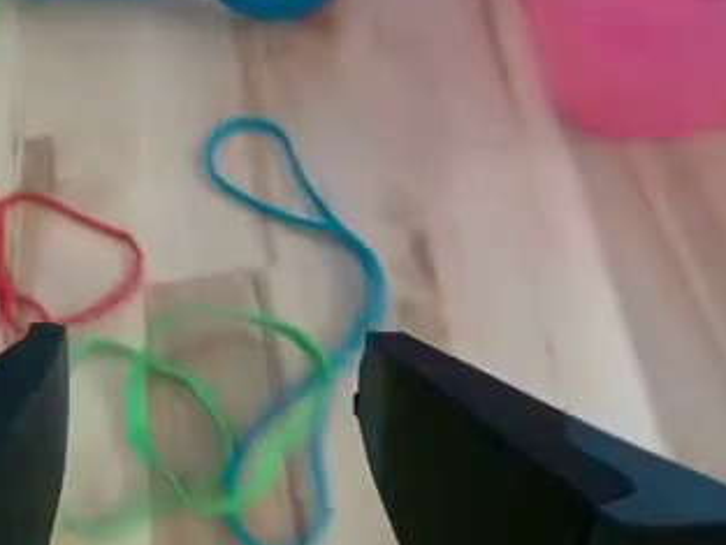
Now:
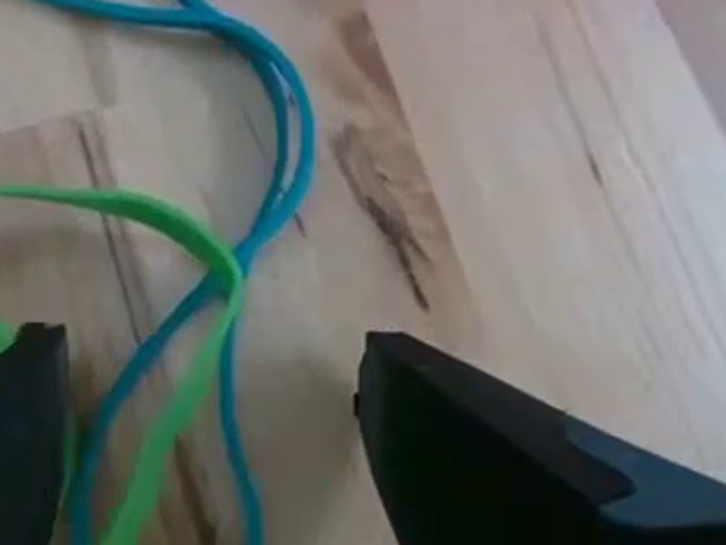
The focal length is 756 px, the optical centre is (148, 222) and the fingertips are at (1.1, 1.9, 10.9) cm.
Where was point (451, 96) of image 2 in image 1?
[470, 291]
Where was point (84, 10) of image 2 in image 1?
[265, 209]
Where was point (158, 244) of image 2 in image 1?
[291, 349]
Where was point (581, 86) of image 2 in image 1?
[549, 298]
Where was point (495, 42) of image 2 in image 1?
[501, 263]
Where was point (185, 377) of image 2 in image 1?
[297, 423]
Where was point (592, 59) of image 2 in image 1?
[560, 283]
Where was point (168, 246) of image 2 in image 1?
[296, 351]
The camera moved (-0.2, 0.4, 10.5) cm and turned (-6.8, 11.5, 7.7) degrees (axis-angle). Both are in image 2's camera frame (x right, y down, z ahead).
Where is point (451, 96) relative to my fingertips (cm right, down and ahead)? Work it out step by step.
Match in image 1: (470, 291)
Lens distortion: small
Corrected for the turn = (470, 291) rotated by (6.8, -11.5, -7.7) degrees = (303, 168)
Parallax in x = 303 - 451 = -148 px
Pixels from centre = 303 - 148 = 155 px
Depth = (focal length · move right - pixels from centre · move ahead) / parallax = (756 · (-0.2) - 155 · 10.5) / (-148) = (-151.2 - 1627.5) / (-148) = -1778.7 / (-148) = 12.0 cm
Right of the camera = (x - centre x) · depth / focal length = (451 - 148) · 12.0 / 756 = 4.8 cm
Down from the camera = (y - centre y) · depth / focal length = (96 - 222) · 12.0 / 756 = -2.0 cm
Offset = (right, down, depth) - fingertips = (4.8, -2.0, 12.0) - (1.1, 1.9, 10.9) = (3.7, -3.9, 1.1) cm
If I closed now, would that point be between the fingertips? no
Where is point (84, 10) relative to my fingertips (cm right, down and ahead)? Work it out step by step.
Match in image 1: (265, 209)
Lens distortion: small
Corrected for the turn = (265, 209) rotated by (6.8, -11.5, -7.7) degrees = (104, 114)
Parallax in y = 114 - 10 = 104 px
Pixels from centre = 114 - 222 = -108 px
Depth = (focal length · move down - pixels from centre · move ahead) / parallax = (756 · 0.4 - (-108) · 10.5) / 104 = (302.4 - (-1134)) / 104 = 1436.4 / 104 = 13.8 cm
Right of the camera = (x - centre x) · depth / focal length = (84 - 148) · 13.8 / 756 = -1.2 cm
Down from the camera = (y - centre y) · depth / focal length = (10 - 222) · 13.8 / 756 = -3.9 cm
Offset = (right, down, depth) - fingertips = (-1.2, -3.9, 13.8) - (1.1, 1.9, 10.9) = (-2.3, -5.8, 2.9) cm
If I closed now, would that point be between the fingertips? no
